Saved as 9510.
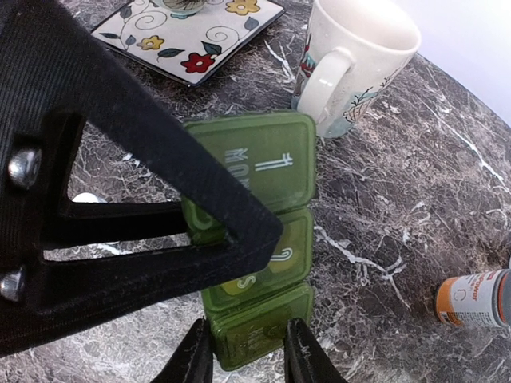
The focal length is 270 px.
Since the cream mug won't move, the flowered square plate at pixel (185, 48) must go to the right in the image to meet it.
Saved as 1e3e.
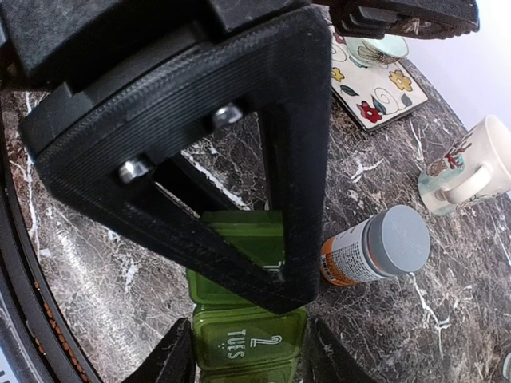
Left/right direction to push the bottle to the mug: right.
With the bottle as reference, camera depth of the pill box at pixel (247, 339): closer.
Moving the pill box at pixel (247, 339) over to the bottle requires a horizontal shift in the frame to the right.
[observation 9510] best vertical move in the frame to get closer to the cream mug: up
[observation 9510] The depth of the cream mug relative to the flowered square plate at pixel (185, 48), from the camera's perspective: closer.
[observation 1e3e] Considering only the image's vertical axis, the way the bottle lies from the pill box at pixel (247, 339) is up.
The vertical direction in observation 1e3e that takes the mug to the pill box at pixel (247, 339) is down.
